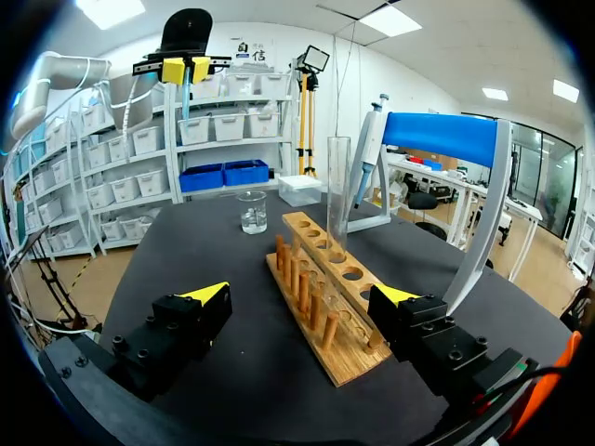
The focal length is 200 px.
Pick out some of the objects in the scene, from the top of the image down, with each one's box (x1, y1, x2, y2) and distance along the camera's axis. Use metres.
1. white plastic bin: [226, 73, 255, 97]; 1.445 m
2. white plastic bin: [259, 73, 289, 99]; 1.538 m
3. white plastic bin: [248, 112, 279, 138]; 1.602 m
4. white plastic bin: [213, 113, 245, 141]; 1.480 m
5. white plastic bin: [178, 116, 210, 145]; 1.395 m
6. white plastic bin: [133, 126, 165, 155]; 1.281 m
7. blue plastic bin: [224, 160, 269, 186]; 1.695 m
8. blue plastic bin: [179, 164, 224, 192]; 1.584 m
9. white plastic bin: [136, 169, 167, 197]; 1.458 m
10. glass beaker: [237, 191, 267, 234]; 0.401 m
11. wooden test tube rack: [266, 213, 391, 387]; 0.148 m

